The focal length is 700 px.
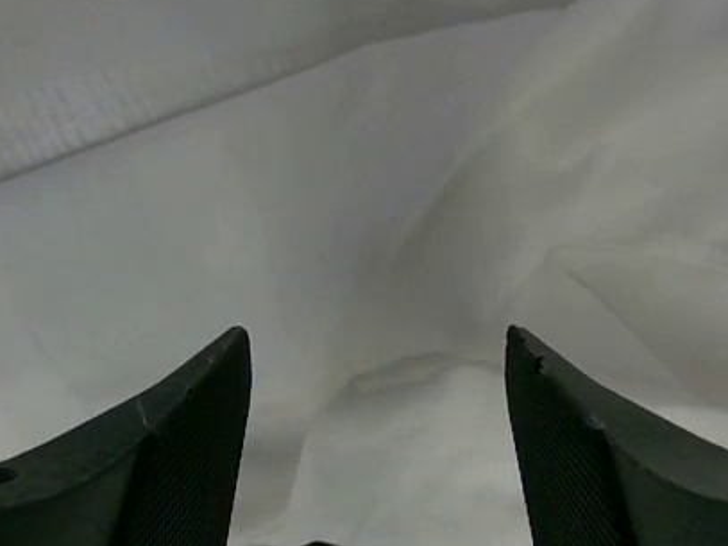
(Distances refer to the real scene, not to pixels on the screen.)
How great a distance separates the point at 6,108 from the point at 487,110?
0.116 meters

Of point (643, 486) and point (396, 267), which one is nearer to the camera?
point (643, 486)

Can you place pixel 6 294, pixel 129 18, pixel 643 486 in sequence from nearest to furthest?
pixel 643 486, pixel 129 18, pixel 6 294

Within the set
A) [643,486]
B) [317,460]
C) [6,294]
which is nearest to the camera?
[643,486]

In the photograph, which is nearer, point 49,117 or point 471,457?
point 49,117

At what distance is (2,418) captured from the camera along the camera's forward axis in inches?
7.82

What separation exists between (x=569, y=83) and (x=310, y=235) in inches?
2.96

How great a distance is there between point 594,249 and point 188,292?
10.9 centimetres

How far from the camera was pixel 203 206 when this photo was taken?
0.584ft

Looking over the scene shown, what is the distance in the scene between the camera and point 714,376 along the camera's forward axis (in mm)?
199

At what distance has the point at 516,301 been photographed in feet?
0.625

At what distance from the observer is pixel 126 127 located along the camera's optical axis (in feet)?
0.559

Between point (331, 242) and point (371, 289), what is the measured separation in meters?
0.017

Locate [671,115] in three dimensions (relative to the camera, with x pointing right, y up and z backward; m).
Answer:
(0.077, 0.039, -0.170)

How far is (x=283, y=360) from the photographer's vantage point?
0.640ft

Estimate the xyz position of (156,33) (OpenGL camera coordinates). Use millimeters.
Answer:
(-48, 56, -162)

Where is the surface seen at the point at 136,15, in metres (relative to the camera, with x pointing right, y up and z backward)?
(-0.052, 0.059, -0.160)

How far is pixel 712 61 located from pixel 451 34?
0.064 m

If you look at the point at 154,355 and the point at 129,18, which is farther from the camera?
the point at 154,355

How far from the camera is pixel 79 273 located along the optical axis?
0.183 m

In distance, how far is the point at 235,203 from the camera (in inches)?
7.00

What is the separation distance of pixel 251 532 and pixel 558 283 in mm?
119

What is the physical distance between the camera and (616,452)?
0.272 feet
